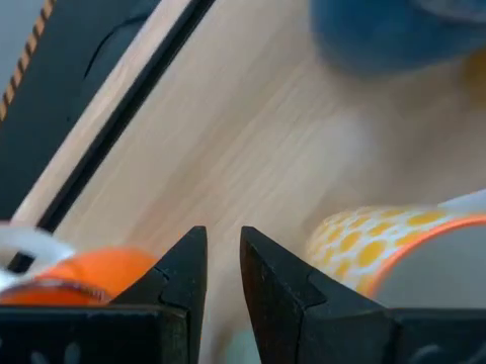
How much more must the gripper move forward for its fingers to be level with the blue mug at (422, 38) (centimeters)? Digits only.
3.8
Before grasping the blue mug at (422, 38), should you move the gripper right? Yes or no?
Yes
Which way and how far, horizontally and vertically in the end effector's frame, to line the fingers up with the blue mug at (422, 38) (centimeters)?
right 7.5 and up 6.6
